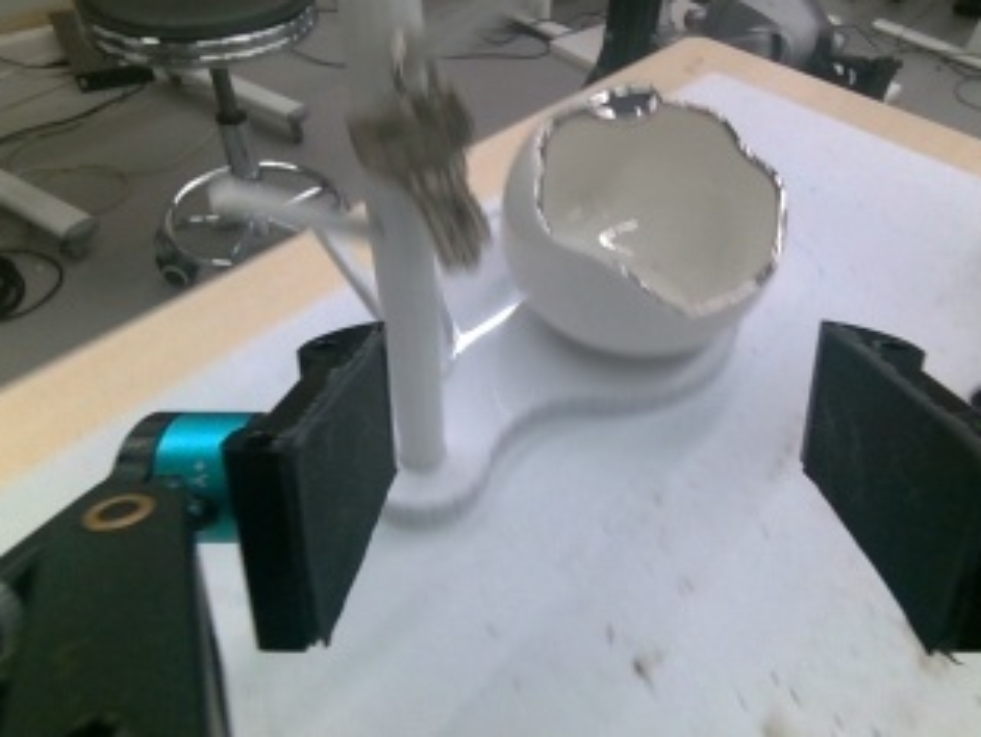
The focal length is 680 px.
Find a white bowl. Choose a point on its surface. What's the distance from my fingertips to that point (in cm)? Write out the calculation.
Where the fingertips would meet: pixel (598, 407), depth: about 11.4 cm
White bowl: pixel (645, 198), depth: about 36.0 cm
Forward = object depth - fingertip depth = 36.0 - 11.4 = 24.6 cm
Right of the fingertips: about 4.6 cm
Down from the fingertips: about -9.5 cm
Straight-line distance = sqrt(forward^2 + right^2 + down^2) = sqrt(24.6^2 + 4.6^2 + (-9.5)^2) = 26.8 cm
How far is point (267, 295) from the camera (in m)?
0.39
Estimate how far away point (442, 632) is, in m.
0.26
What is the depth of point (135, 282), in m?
1.26
